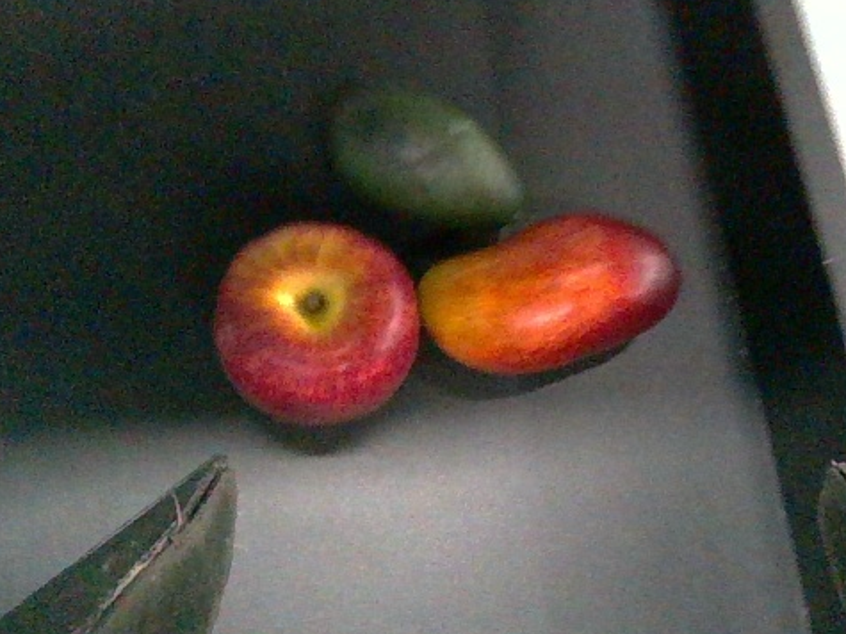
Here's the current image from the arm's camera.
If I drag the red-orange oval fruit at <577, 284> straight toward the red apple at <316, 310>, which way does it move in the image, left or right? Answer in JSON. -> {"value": "left"}
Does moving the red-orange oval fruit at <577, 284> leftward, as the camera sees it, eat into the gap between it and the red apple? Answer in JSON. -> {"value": "yes"}
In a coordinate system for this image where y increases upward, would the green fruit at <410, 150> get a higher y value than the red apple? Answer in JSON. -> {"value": "yes"}
